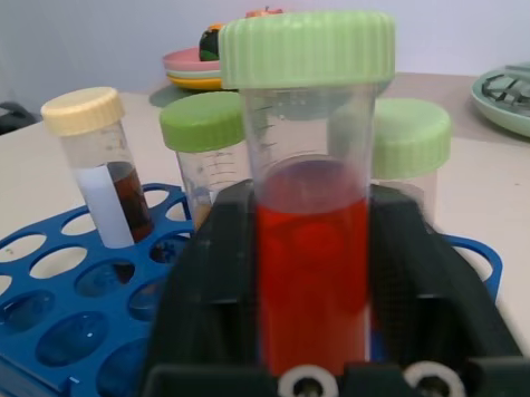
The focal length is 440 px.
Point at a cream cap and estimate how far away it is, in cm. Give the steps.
Position in the image: (85, 110)
Endpoints: (43, 121), (121, 101)
Size in the image = √((121 - 43)² + (121 - 101)²) = 81 px
Actual size ≈ 3.4 cm
Depth = focal length · actual size / size in the image = 440 · 3.4 / 81 = 18.5 cm
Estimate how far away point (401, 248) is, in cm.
7.5
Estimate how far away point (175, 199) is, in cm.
24.4
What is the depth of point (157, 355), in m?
0.067
